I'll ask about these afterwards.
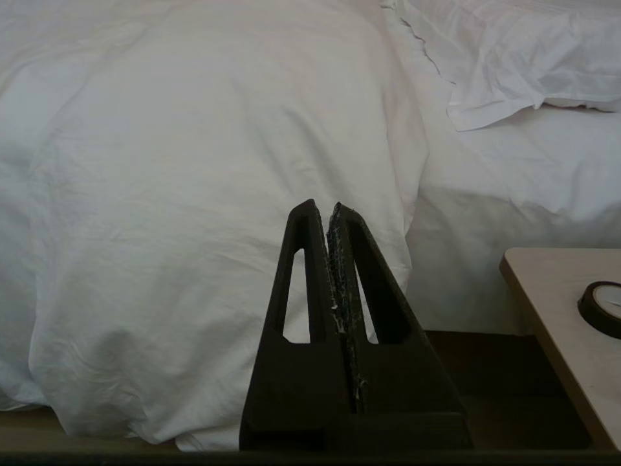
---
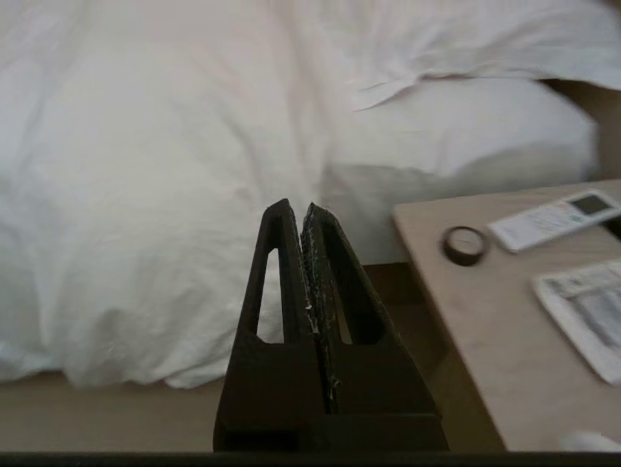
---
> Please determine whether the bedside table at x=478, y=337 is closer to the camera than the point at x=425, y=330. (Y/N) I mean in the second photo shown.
Y
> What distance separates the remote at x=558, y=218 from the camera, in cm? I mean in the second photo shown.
It's roughly 59.0 cm from the lens.
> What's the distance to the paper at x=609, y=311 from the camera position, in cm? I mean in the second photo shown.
About 49.0 cm from the camera.
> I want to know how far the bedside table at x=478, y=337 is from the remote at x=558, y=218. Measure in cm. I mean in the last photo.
About 22.9 cm.
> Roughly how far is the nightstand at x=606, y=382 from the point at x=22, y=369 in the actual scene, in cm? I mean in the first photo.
About 65.8 cm.
